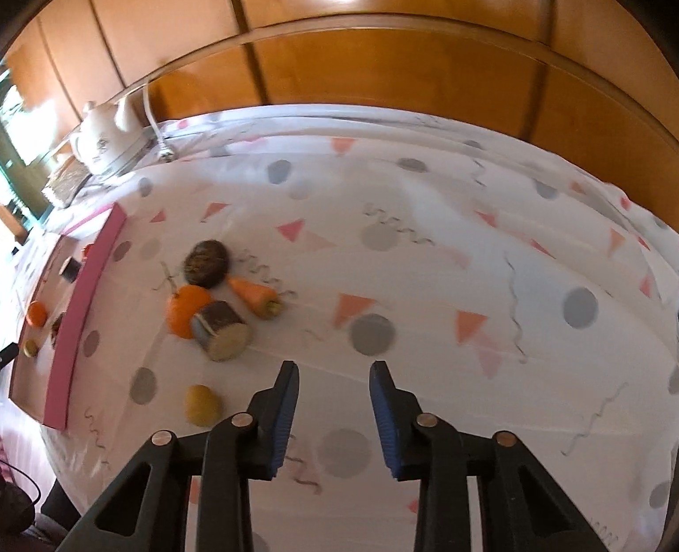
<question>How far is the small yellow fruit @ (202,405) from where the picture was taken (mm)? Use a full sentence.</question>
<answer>From the viewpoint of this photo, the small yellow fruit @ (202,405) is 142 millimeters away.</answer>
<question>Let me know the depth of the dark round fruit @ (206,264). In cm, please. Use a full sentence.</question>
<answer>The dark round fruit @ (206,264) sits 20.2 centimeters from the camera.</answer>
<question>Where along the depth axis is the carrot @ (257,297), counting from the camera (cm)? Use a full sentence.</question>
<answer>Along the camera's viewing axis, the carrot @ (257,297) is 18.1 centimeters out.</answer>
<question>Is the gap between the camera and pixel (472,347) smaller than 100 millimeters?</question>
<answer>No</answer>
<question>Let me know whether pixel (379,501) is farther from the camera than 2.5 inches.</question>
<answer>Yes</answer>
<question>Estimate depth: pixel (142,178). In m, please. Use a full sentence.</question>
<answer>In this image, the depth of pixel (142,178) is roughly 0.305 meters.</answer>
